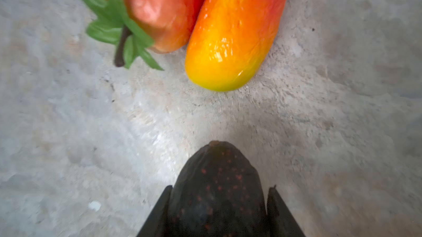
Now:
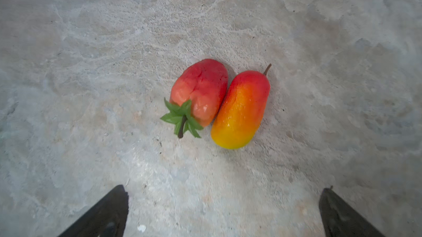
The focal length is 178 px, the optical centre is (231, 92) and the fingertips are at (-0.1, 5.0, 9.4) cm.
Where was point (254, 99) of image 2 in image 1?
out of view
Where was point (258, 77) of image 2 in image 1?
out of view
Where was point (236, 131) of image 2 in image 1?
[223, 52]
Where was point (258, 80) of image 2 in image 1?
out of view
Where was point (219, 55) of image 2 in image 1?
out of view
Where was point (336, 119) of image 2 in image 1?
[406, 45]
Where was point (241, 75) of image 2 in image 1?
out of view
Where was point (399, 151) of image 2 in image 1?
out of view
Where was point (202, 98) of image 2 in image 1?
out of view
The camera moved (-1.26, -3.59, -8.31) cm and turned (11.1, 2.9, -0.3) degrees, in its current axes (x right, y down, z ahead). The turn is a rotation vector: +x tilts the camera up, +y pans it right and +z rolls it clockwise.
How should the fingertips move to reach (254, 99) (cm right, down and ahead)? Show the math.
Match in image 1: out of view, so can't triangulate
Depth by eye ≈ 18.1 cm
Right of the camera = (x − centre x) × depth / focal length = (254 − 231) × 18.1 / 178 = 2.3 cm
Down from the camera = (y − centre y) × depth / focal length = (99 − 92) × 18.1 / 178 = 0.7 cm
From the fingertips = (right, down, depth) − fingertips = (2.3, 0.7, 18.1) − (-0.1, 5.0, 9.4) = (2.4, -4.3, 8.7) cm
Would the fingertips close on that exact spot? no
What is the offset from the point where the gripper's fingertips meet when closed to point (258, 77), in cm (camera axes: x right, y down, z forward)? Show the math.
Match in image 1: out of view, so can't triangulate
Depth by eye ≈ 19.0 cm
Right of the camera ≈ 3.0 cm
Down from the camera ≈ -1.5 cm
From the fingertips = (right, down, depth) − fingertips = (3.0, -1.5, 19.0) − (-0.1, 5.0, 9.4) = (3.1, -6.5, 9.6) cm
Would the fingertips close on that exact spot? no
